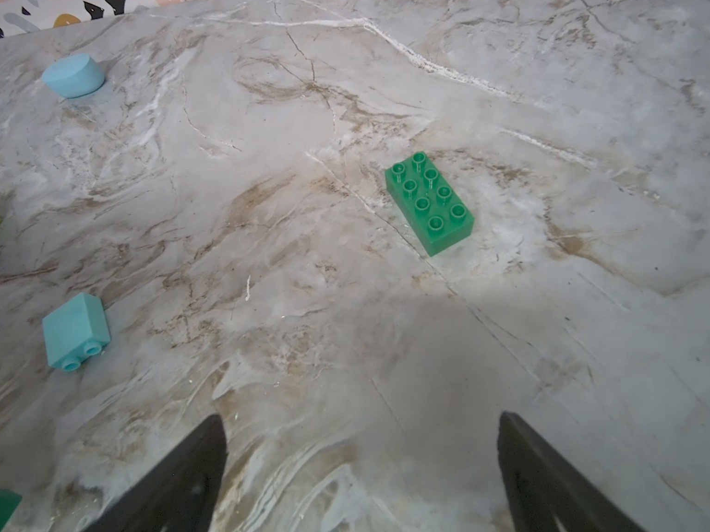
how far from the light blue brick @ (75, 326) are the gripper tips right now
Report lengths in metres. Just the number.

0.231

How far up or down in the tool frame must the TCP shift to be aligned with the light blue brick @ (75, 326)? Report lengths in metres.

down by 0.049

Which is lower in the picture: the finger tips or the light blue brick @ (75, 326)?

the finger tips

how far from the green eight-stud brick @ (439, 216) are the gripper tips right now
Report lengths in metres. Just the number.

0.129

